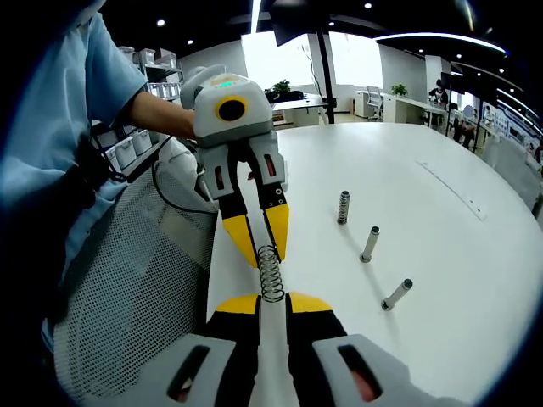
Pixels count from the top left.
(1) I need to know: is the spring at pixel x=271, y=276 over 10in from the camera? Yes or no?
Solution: No.
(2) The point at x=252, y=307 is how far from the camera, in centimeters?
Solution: Approximately 8.5cm.
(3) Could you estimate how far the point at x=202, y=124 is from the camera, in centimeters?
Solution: Approximately 13.8cm.
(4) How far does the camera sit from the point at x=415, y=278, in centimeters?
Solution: Approximately 17.4cm.
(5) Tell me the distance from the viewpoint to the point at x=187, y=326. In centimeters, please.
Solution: Approximately 18.3cm.
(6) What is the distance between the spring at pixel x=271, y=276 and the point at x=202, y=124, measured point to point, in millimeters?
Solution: Approximately 143mm.
